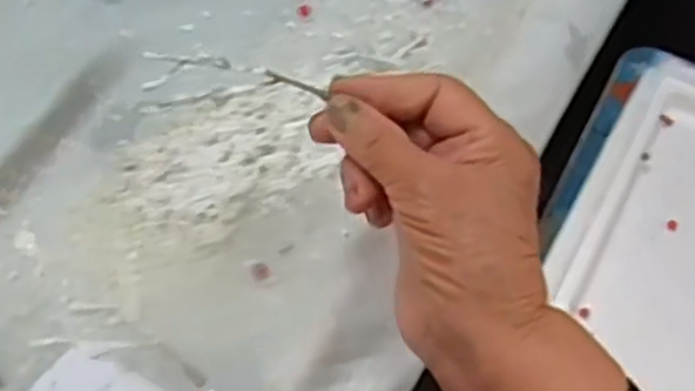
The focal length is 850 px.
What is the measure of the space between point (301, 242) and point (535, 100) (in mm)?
222

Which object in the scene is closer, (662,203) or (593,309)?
(593,309)

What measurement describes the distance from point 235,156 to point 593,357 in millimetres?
223

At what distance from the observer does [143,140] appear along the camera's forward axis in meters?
0.46

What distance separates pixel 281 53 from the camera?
1.692 feet

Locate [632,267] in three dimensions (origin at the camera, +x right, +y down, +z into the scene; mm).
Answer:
(221, 56, 647)

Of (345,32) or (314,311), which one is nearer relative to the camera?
(314,311)

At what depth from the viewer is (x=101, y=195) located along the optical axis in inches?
17.00

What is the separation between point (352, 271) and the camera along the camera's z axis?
1.342ft

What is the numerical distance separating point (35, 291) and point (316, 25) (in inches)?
9.50

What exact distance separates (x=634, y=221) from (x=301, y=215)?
35.7cm

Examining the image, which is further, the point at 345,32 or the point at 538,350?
the point at 345,32

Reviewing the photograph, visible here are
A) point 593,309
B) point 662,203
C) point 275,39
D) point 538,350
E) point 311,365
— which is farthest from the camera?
point 662,203

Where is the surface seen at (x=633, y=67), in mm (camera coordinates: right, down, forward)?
(287, -129, 833)

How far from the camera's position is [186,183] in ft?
1.44

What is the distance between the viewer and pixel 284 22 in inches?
21.02

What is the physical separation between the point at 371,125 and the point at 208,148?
0.14 m

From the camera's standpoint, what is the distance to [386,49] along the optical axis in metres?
0.52

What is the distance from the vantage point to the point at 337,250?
414 mm

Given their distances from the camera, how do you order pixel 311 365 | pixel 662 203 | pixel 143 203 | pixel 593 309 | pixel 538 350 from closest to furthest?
1. pixel 538 350
2. pixel 311 365
3. pixel 143 203
4. pixel 593 309
5. pixel 662 203

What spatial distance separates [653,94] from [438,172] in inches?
19.42

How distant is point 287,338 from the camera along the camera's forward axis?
14.99 inches

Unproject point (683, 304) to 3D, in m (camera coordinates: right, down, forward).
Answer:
(0.255, 0.083, 0.633)
